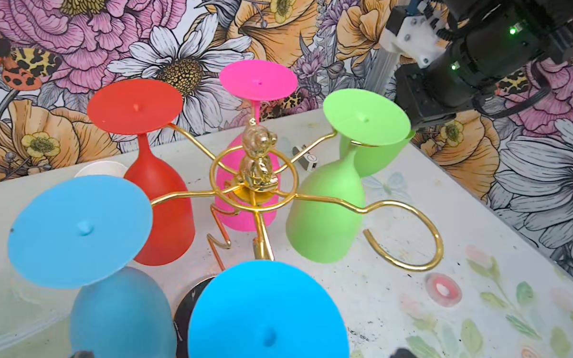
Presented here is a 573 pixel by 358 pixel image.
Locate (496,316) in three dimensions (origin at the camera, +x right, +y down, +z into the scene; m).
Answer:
(0.323, 0.202, 0.551)

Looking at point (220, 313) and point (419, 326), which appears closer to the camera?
point (220, 313)

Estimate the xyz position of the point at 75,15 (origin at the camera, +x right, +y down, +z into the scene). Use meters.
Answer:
(-0.335, -0.242, 0.475)

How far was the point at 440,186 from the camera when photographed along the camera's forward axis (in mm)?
750

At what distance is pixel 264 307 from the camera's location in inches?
6.31

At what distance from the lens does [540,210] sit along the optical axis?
0.724 metres

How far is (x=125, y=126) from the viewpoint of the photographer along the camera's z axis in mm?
233

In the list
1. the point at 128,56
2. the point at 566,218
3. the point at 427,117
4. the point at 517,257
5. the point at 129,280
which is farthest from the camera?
the point at 566,218

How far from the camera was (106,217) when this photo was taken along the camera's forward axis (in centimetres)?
17.6

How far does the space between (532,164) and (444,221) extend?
0.694ft

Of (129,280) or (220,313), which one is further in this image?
(129,280)

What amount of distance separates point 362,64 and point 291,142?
31.7 centimetres

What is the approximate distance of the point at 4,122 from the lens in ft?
1.653

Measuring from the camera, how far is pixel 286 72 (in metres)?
0.325

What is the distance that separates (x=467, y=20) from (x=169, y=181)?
0.340 meters

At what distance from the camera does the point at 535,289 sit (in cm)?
60.3

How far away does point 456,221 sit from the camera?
683mm

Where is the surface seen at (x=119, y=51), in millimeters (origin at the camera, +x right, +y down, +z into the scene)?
(-299, -212, 542)

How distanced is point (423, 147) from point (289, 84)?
697 millimetres

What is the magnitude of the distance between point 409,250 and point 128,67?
599mm

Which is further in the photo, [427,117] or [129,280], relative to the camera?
[427,117]

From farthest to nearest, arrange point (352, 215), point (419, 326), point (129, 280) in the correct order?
1. point (419, 326)
2. point (352, 215)
3. point (129, 280)

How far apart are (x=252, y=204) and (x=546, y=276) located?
0.636 meters
